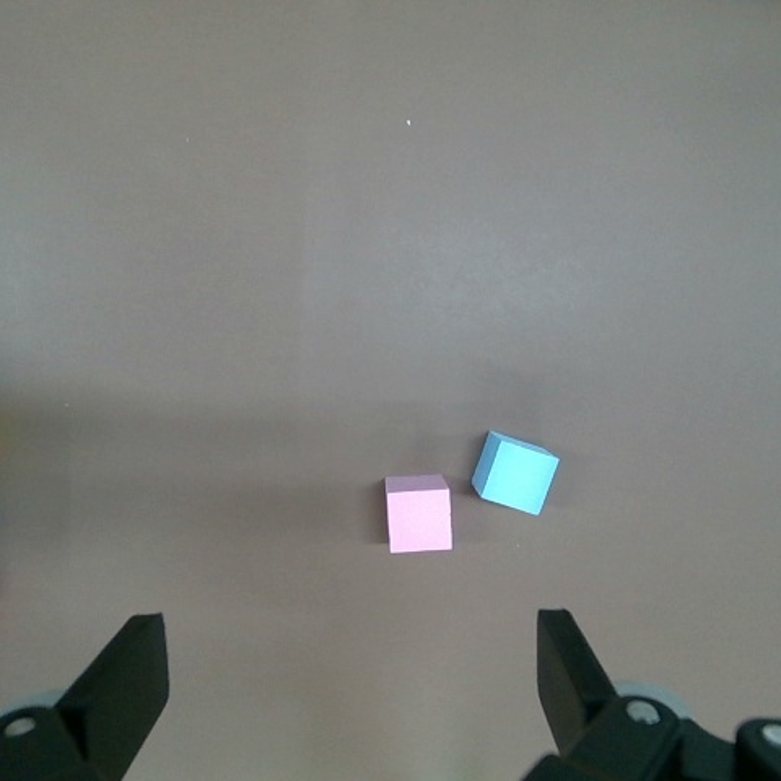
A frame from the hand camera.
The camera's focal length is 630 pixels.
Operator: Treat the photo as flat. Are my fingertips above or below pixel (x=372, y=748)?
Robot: In the photo, the fingertips are above pixel (x=372, y=748).
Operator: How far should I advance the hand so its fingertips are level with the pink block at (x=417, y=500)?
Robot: About 0.432 meters along the axis.
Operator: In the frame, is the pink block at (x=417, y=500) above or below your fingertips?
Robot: The pink block at (x=417, y=500) appears above the fingertips in the frame.
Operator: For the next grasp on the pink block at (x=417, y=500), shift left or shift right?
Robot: Going by the photo, right.
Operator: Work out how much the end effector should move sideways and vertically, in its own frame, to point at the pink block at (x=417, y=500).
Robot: Move the gripper 0.037 meters to the right and 0.093 meters down.
